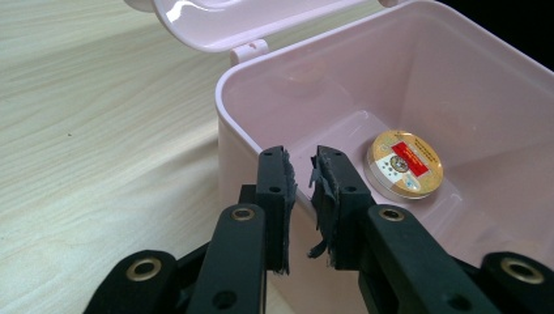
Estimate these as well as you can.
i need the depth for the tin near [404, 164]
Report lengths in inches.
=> 10.1 in.
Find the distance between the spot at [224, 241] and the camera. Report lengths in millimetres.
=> 62 mm.
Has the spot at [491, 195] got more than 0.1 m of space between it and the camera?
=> Yes.
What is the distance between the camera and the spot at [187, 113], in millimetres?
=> 279 mm.
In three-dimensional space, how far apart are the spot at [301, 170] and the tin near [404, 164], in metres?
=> 0.094 m.
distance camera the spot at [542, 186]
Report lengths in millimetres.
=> 224 mm.
